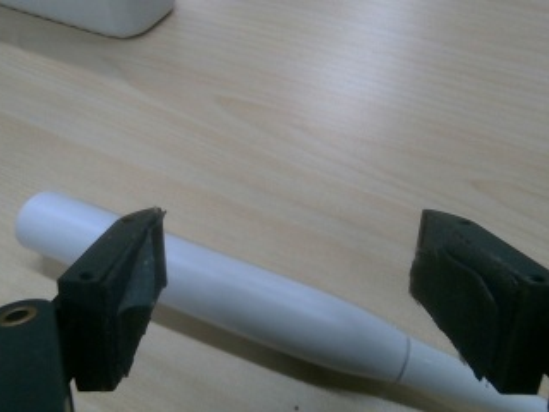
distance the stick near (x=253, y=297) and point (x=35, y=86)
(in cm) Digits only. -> 19.6
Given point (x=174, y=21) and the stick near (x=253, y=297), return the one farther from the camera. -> point (x=174, y=21)
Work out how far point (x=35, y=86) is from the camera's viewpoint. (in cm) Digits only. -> 22.0
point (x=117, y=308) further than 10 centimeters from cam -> no
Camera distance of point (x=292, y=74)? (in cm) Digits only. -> 24.0
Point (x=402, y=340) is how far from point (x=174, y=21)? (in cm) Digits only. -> 25.8
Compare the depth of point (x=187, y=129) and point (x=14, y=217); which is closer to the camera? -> point (x=14, y=217)
